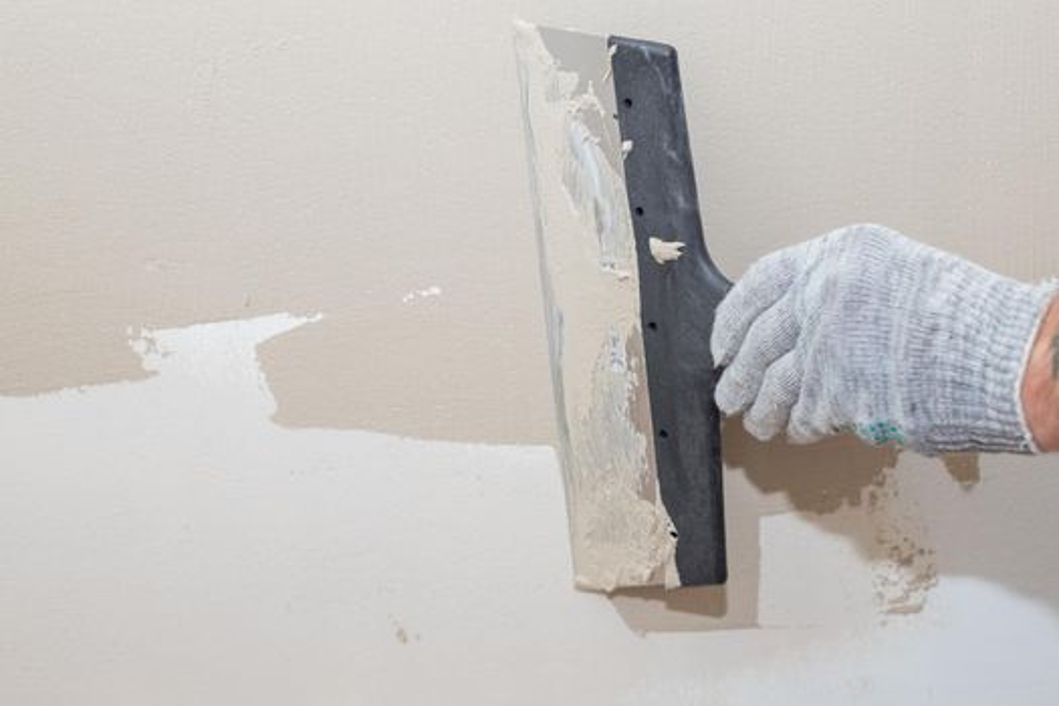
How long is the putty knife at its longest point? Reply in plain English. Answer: I'd put the putty knife at 0.251 m.
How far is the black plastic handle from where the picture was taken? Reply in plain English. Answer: The camera is 0.750 m from the black plastic handle.
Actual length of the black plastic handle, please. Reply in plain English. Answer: close to 0.244 m
